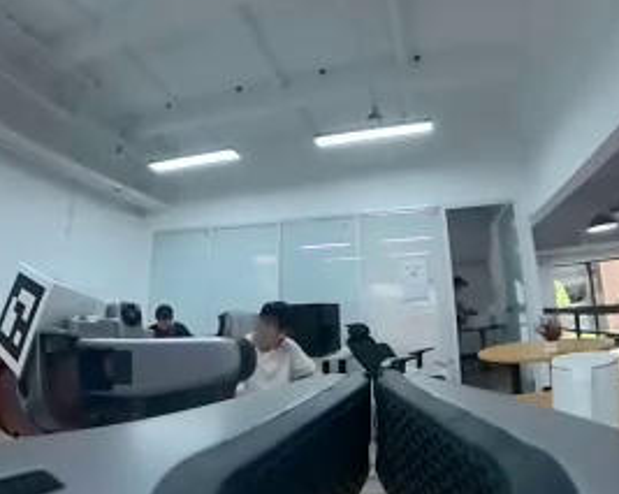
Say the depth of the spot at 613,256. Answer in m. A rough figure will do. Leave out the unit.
4.77
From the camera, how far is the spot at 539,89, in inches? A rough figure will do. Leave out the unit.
116
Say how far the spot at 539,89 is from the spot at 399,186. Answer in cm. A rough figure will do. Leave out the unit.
209
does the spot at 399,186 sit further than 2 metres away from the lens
yep
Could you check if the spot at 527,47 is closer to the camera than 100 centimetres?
nope
